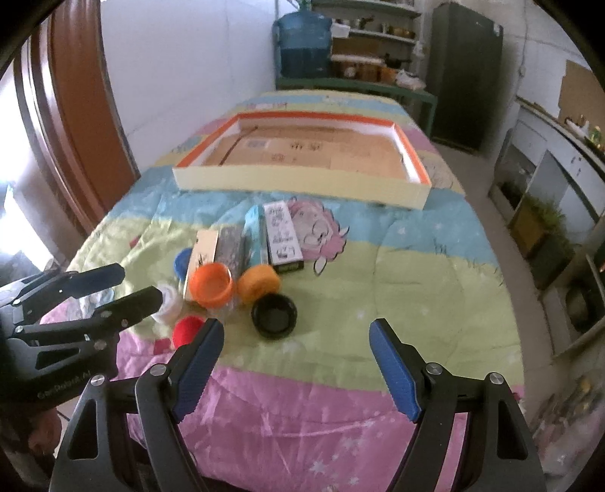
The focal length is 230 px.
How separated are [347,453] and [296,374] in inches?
2.43

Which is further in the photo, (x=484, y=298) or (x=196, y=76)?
(x=196, y=76)

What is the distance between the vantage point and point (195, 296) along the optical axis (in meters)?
0.14

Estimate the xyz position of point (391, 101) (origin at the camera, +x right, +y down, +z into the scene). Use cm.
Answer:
(32.4, -54.6, 62.8)

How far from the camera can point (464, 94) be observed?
4.100 ft

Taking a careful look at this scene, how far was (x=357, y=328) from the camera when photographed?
0.15 meters

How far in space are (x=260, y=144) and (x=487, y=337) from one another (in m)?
0.37

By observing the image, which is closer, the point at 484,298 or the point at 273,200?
the point at 484,298

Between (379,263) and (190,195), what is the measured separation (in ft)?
0.74

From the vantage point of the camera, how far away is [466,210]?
236 mm

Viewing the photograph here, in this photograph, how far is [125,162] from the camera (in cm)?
27.3

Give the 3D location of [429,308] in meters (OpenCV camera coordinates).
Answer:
(0.102, 0.039, 0.158)

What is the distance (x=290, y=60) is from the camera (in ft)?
2.79

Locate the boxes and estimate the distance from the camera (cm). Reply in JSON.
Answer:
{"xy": [282, 237], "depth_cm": 19.3}

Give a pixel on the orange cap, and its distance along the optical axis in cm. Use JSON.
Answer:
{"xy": [211, 284], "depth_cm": 14.9}

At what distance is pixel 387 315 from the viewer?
0.517 feet

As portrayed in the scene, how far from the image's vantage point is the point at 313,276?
0.591ft

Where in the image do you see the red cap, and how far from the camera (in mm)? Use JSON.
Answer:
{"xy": [187, 328], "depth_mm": 144}

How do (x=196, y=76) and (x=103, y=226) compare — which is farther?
(x=196, y=76)

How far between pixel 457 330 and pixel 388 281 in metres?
0.07
